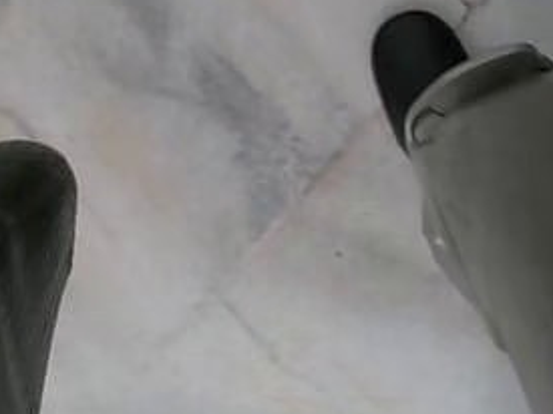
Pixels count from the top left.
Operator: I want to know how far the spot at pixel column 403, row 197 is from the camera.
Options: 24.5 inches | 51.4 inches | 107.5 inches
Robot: 24.5 inches
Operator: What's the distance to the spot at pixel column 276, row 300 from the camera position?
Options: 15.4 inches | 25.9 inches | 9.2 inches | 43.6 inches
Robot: 25.9 inches
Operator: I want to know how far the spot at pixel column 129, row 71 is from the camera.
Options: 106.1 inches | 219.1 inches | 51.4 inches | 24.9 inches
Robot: 24.9 inches
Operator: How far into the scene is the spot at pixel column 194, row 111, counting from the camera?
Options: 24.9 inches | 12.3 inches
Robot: 24.9 inches
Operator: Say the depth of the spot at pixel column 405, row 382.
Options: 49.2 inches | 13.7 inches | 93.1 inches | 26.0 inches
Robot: 26.0 inches
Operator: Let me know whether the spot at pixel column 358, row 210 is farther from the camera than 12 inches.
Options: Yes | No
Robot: Yes
